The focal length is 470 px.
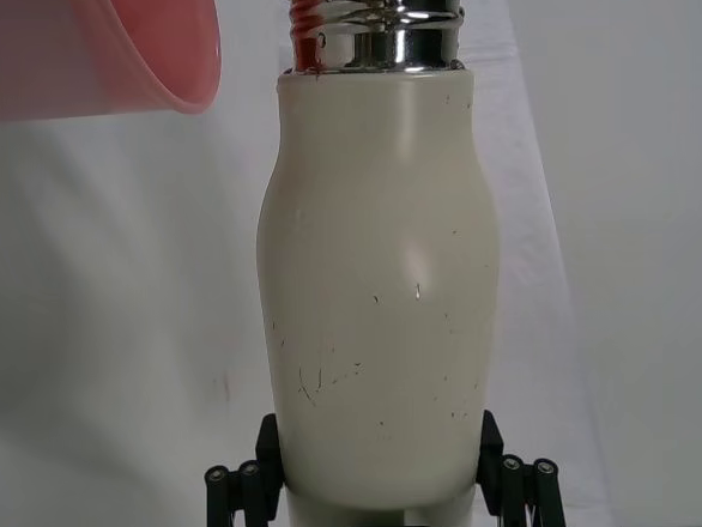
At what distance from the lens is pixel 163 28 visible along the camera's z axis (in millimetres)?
141

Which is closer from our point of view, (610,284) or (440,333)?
(440,333)

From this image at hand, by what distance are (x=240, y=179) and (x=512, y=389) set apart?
34.9cm

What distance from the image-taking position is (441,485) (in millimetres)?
141

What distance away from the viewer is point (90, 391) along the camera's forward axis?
0.191 m

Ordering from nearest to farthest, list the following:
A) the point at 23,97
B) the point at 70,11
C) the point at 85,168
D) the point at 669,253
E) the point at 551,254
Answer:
the point at 70,11, the point at 23,97, the point at 85,168, the point at 551,254, the point at 669,253

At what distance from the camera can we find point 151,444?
0.226 meters

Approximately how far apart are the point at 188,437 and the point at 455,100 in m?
0.233

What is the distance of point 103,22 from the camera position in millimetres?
93

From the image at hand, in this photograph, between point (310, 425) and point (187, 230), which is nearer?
point (310, 425)

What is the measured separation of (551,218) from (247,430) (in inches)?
16.23

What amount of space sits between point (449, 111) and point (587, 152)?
0.657 m

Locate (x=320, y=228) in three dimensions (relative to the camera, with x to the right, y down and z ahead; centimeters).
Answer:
(-0.7, -0.8, 11.2)

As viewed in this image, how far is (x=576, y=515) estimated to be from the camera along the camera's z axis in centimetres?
45.4

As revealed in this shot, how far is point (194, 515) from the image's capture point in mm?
255

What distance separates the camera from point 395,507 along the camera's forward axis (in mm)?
139

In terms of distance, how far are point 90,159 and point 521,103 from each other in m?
0.535

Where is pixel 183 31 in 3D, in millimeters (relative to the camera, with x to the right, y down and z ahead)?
(-49, -68, 141)

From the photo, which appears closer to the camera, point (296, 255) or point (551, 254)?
point (296, 255)

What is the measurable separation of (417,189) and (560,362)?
0.457m

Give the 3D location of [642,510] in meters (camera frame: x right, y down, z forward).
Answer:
(0.395, 0.335, 0.618)

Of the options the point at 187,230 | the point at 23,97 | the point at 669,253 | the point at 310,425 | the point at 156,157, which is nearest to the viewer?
the point at 23,97

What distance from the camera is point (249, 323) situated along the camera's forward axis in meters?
0.375
